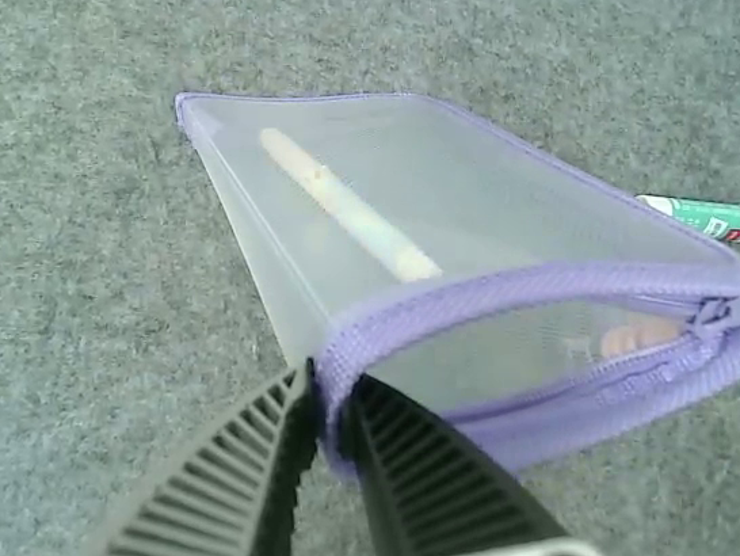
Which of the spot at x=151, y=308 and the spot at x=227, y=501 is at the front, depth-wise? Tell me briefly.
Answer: The spot at x=227, y=501 is closest.
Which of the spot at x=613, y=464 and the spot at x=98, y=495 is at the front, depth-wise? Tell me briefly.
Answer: The spot at x=98, y=495 is closest.
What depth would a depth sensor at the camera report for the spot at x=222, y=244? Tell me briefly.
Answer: Looks like 28.5 cm.
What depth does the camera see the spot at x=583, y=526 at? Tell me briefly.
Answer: It's about 29.6 cm away.
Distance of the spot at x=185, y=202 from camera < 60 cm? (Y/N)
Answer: Y.
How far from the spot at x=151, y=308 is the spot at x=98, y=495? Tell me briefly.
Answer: Around 8.1 cm.
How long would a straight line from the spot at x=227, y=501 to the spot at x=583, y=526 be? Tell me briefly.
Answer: Estimated: 25.6 cm.
